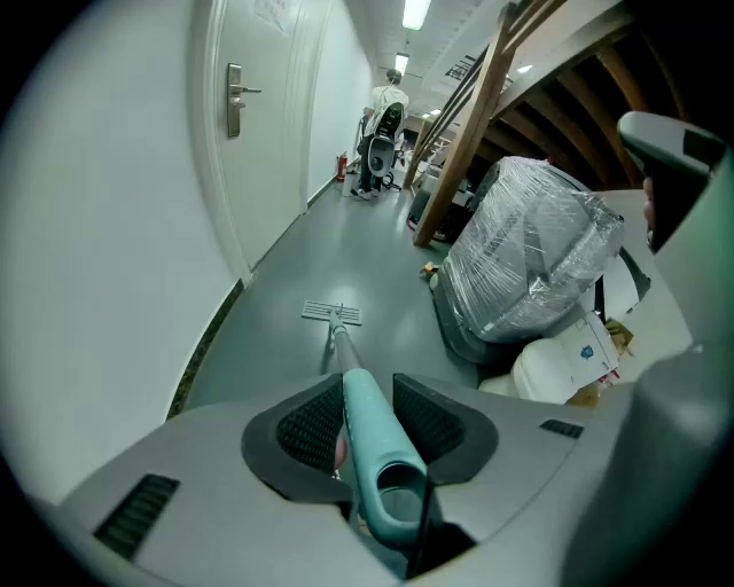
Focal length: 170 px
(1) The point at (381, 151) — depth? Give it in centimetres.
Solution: Roughly 201 cm.
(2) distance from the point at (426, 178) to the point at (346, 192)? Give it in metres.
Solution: Roughly 1.41 m.
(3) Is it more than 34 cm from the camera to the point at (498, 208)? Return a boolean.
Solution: True
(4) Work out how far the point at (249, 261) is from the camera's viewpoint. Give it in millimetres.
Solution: Roughly 1171 mm.
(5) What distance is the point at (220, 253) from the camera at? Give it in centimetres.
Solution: Roughly 84 cm.
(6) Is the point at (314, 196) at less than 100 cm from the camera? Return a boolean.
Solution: False
